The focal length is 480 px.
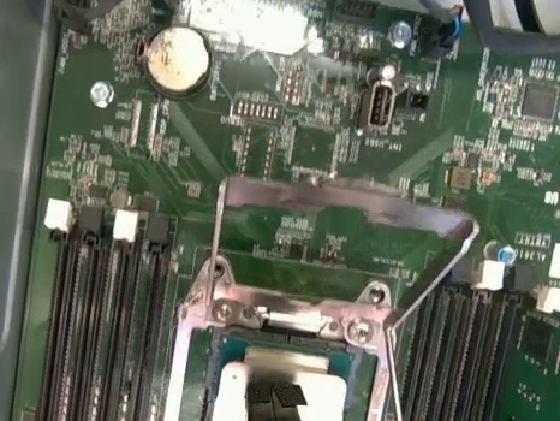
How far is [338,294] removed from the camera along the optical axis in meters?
0.169

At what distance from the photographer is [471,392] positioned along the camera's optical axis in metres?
0.172

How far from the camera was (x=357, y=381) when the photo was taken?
0.167 metres

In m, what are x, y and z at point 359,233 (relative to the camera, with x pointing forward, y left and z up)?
(0.168, -0.028, -0.008)

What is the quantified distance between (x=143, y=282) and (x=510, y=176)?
0.436ft

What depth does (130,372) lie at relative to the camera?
161mm

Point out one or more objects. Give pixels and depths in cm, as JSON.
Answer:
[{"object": "cpu", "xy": [323, 368], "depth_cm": 16.0}, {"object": "motherboard socket", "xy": [191, 384], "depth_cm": 16.2}]

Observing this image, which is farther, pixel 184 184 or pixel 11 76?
pixel 184 184

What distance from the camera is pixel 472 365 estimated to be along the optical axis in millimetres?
171

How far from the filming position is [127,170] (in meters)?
0.159

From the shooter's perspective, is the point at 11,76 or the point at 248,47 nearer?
the point at 11,76

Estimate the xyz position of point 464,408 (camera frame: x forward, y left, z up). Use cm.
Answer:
(17.2, -6.6, -7.1)

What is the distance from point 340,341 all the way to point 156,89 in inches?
4.16

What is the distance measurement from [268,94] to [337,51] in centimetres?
2.7

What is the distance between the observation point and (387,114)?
15.4 centimetres

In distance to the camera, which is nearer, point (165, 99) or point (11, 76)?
point (11, 76)

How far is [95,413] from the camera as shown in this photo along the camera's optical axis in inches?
6.31

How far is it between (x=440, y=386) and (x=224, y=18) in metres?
0.148
